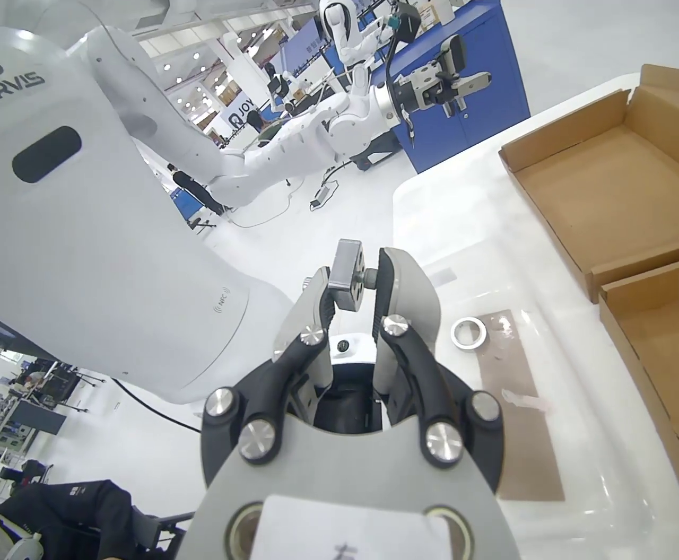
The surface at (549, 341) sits 12.2 inches from the camera.
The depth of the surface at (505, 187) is 19.5 inches.
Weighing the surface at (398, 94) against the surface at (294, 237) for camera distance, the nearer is the surface at (398, 94).
